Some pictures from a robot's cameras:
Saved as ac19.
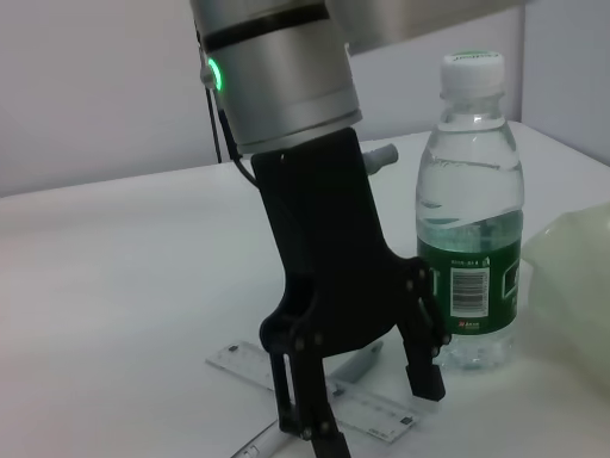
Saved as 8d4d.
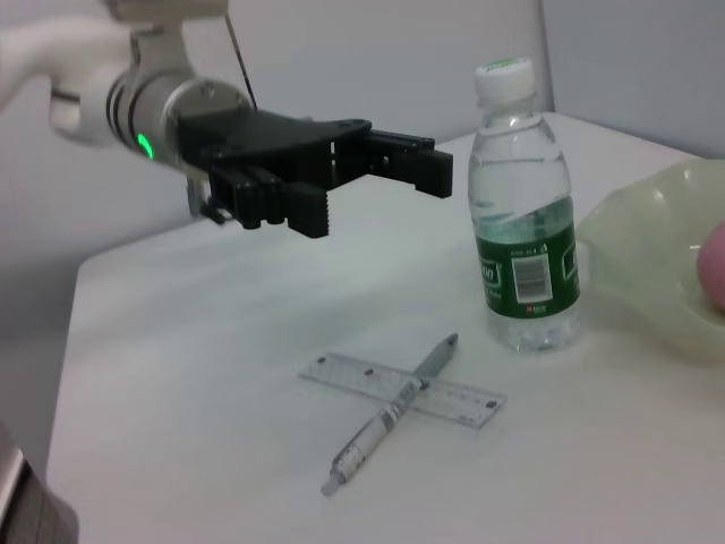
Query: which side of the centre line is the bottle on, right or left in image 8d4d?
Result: right
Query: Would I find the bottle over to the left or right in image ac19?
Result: right
